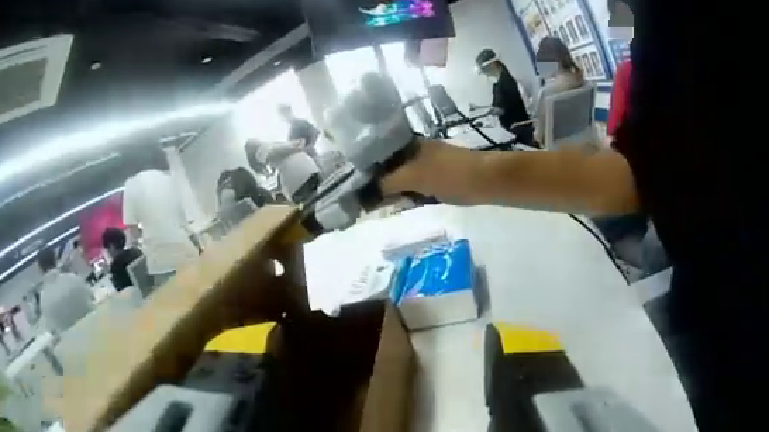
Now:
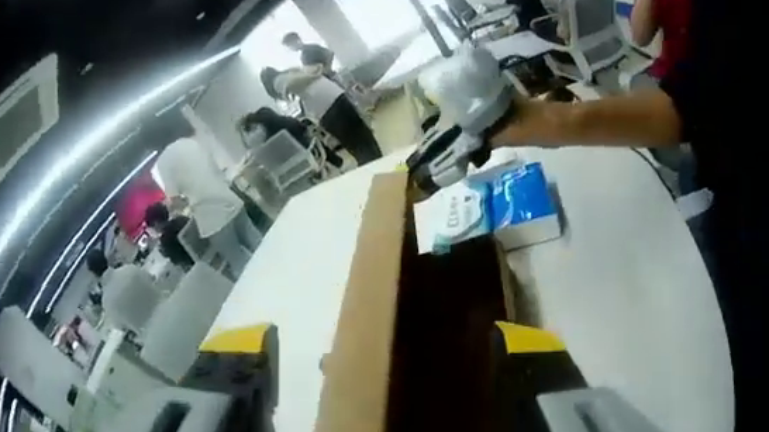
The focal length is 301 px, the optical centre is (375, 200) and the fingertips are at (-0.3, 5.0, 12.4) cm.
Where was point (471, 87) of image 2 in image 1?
[360, 112]
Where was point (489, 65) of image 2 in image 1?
[383, 92]
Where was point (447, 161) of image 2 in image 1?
[332, 197]
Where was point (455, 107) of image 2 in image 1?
[343, 134]
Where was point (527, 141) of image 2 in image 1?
[432, 188]
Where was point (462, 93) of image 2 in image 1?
[350, 118]
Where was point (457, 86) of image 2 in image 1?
[344, 109]
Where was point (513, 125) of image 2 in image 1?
[411, 164]
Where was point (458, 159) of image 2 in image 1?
[342, 196]
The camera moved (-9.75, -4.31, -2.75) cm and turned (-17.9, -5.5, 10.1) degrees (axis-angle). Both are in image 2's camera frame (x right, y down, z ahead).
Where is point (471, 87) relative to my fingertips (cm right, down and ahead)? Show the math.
In image 1: (360, 112)
Lens distortion: too large to triangulate
Depth ≈ 24.7 cm
Right of the camera ≈ 8.6 cm
Down from the camera ≈ -10.1 cm
Offset = (right, down, depth) - fingertips = (8.6, -10.1, 24.7) - (-0.3, 5.0, 12.4) = (8.9, -15.1, 12.3) cm
Between the fingers? no
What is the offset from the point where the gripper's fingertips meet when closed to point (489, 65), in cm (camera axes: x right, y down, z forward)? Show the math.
In image 1: (383, 92)
Lens distortion: too large to triangulate
Depth ≈ 23.5 cm
Right of the camera ≈ 10.2 cm
Down from the camera ≈ -12.0 cm
Offset = (right, down, depth) - fingertips = (10.2, -12.0, 23.5) - (-0.3, 5.0, 12.4) = (10.5, -17.0, 11.1) cm
Between the fingers? no
